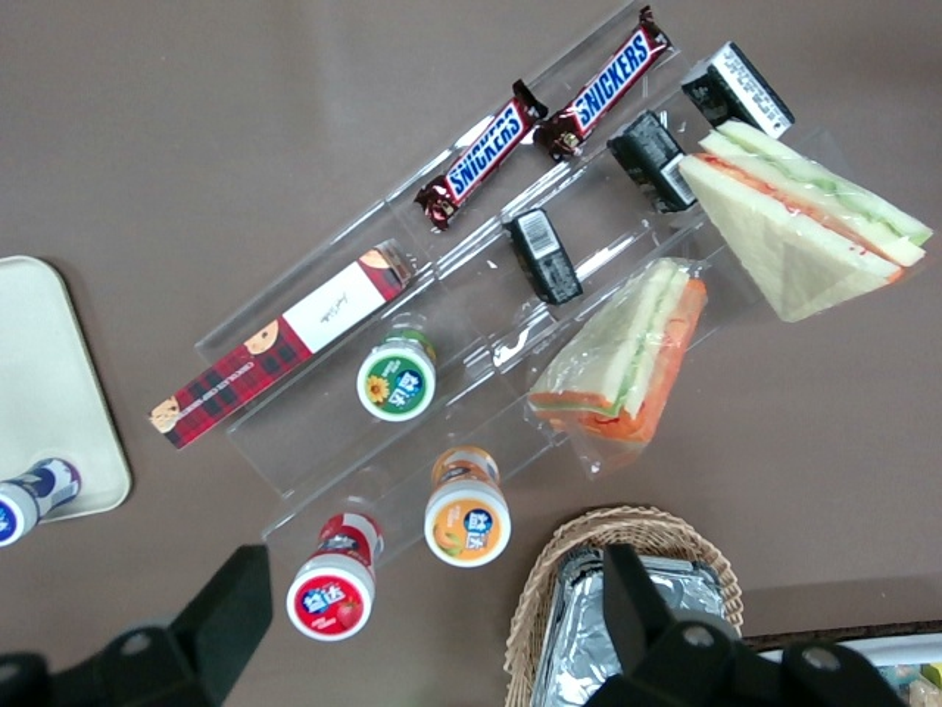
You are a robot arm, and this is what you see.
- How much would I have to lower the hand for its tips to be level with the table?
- The drop is 419 mm.
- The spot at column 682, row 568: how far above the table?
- It's 79 mm up.
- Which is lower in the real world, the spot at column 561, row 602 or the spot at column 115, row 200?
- It's the spot at column 115, row 200.
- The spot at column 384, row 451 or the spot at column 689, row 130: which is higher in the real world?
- It's the spot at column 689, row 130.
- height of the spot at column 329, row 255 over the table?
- Its height is 0 mm.
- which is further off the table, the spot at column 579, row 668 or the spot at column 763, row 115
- The spot at column 763, row 115 is higher.
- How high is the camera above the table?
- It's 560 mm up.
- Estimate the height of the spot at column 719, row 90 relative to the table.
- It's 136 mm up.
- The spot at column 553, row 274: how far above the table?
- It's 143 mm up.
